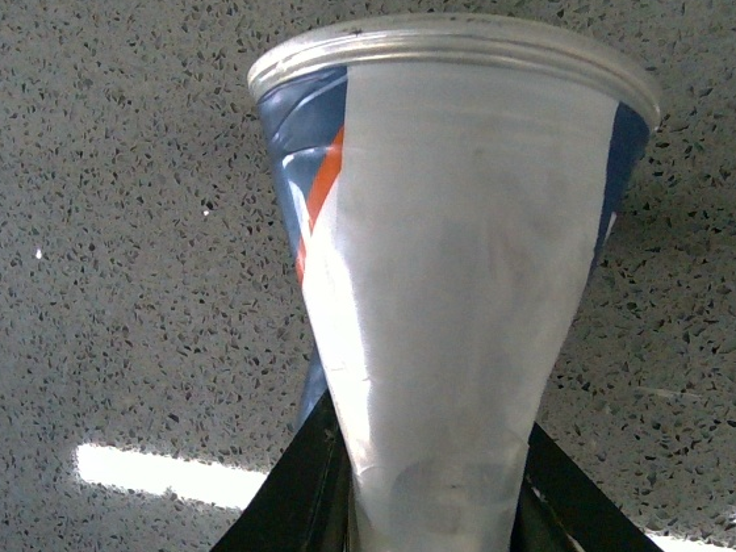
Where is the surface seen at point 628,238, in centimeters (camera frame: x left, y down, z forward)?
(-6.6, -0.9, 13.4)

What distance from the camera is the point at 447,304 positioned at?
69 millimetres

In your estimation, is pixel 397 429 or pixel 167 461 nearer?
pixel 397 429

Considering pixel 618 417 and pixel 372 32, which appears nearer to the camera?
pixel 372 32

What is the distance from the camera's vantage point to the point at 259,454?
0.550 feet

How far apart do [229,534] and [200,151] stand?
0.13 meters

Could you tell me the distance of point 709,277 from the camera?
12.9 centimetres

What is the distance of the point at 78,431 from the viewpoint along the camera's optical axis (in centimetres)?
18.9

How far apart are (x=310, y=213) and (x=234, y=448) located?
122 millimetres

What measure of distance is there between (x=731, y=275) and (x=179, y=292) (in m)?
0.16

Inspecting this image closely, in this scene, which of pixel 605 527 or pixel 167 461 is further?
pixel 167 461

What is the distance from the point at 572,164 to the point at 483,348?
1.09 inches

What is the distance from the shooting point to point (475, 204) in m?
0.07

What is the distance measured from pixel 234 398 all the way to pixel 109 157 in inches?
3.63

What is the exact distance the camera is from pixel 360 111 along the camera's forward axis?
71 millimetres

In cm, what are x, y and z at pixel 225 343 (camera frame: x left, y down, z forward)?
(4.6, 2.2, 16.8)

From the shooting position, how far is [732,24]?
12.3cm

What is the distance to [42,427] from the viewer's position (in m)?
0.19

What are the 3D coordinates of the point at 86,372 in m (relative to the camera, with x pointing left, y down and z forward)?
(0.102, 0.035, 0.185)

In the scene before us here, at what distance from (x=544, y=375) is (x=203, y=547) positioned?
155 mm

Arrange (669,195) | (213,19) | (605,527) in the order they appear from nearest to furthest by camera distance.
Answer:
1. (605,527)
2. (669,195)
3. (213,19)

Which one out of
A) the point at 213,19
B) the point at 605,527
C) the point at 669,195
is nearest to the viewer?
the point at 605,527

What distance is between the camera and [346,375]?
7.3cm
